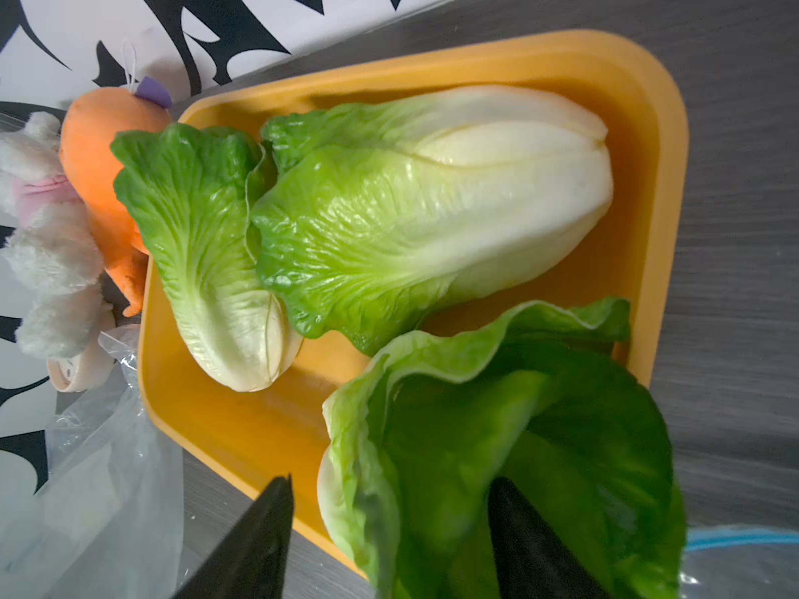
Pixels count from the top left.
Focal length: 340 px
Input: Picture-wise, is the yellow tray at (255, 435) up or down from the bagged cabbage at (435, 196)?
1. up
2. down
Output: 2
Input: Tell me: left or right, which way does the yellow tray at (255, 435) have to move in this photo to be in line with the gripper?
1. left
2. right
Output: 2
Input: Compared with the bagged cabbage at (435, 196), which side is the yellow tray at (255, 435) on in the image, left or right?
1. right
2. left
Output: 2
